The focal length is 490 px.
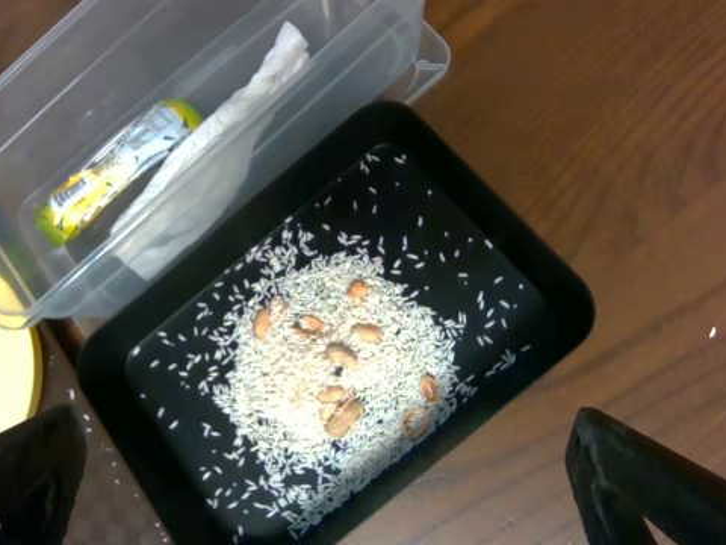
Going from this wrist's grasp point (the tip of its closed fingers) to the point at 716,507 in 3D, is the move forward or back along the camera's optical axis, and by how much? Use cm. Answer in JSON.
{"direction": "back", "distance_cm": 2.9}

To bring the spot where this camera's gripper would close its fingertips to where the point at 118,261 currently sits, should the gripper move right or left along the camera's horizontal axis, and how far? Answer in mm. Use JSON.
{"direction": "left", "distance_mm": 130}

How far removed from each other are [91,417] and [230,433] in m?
0.102

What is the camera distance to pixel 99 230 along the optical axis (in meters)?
0.334

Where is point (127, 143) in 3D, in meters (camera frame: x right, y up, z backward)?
(-0.164, 0.090, -0.328)

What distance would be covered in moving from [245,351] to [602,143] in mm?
271

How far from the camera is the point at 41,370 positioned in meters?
0.326

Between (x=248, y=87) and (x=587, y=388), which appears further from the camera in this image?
(x=248, y=87)

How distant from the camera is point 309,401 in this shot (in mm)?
314

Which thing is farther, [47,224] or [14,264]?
[47,224]

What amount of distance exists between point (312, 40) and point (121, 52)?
0.133 m

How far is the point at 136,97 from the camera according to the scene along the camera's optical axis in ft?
1.117

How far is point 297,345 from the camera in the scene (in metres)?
0.321

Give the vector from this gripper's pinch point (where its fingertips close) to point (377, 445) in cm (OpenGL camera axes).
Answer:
(1.7, -7.3, -21.1)

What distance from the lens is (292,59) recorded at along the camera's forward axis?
33.0 centimetres

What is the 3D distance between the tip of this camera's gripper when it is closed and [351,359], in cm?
22.3

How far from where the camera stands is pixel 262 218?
0.326 meters

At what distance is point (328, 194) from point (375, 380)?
12.9 centimetres

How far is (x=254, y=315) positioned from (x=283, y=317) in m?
0.020

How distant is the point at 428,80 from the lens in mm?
346

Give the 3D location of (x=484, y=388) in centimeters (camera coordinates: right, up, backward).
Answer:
(7.3, -7.0, -30.6)

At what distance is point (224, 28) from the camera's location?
0.348 metres

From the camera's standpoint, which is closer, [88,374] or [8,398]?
[88,374]

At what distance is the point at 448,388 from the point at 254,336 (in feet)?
0.423

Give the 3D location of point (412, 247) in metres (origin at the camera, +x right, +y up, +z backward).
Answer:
(0.031, 0.016, -0.327)
